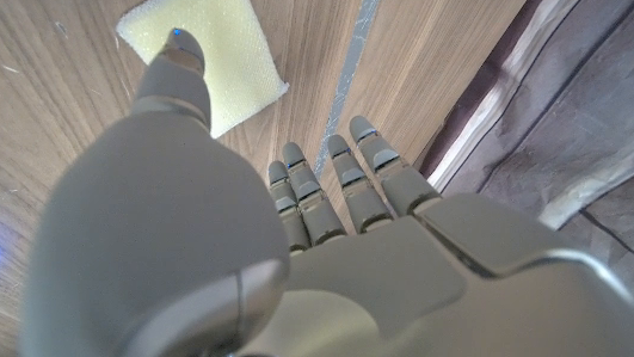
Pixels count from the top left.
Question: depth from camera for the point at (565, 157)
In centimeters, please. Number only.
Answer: 37.9

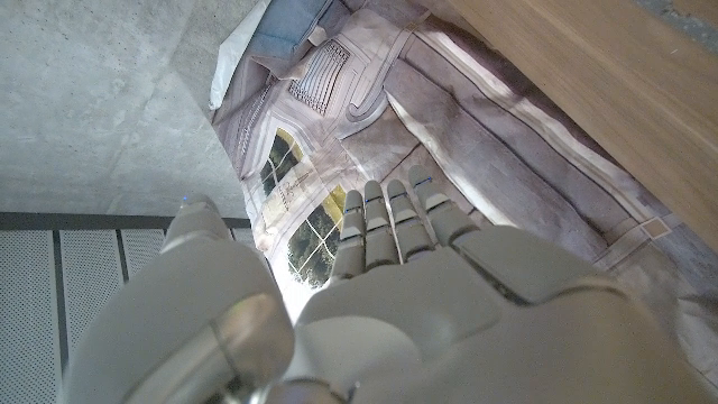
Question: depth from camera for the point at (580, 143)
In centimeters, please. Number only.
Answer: 45.7

